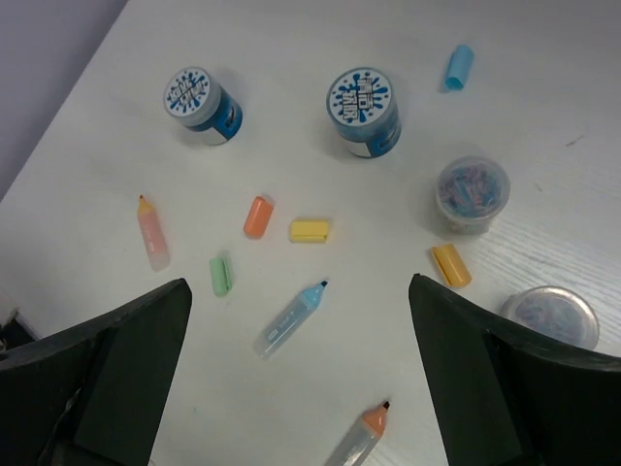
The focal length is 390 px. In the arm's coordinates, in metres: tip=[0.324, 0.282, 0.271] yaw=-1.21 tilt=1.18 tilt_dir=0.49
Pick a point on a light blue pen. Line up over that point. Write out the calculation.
Light blue pen: pixel (301, 308)
Going straight down, the gripper lands at: (384, 323)
Gap right in the image: about -0.080 m
Gap up in the image: about 0.016 m
Image right, in the arm's axes = (cos(yaw), sin(yaw)) = (cos(-1.21), sin(-1.21)) = (0.353, -0.936)
Image up, in the arm's axes = (-sin(yaw), cos(yaw)) = (0.936, 0.353)
Move = gap right * image right + gap up * image up = -0.080 * (0.353, -0.936) + 0.016 * (0.936, 0.353) = (-0.013, 0.081) m
Target = tip + move = (0.324, 0.282) + (-0.013, 0.081) = (0.311, 0.363) m
Length of the move = sqrt((-0.013)^2 + 0.081^2) = 0.082 m
Lined up before moving (within 0.02 m)? 0.082 >= 0.02, so no
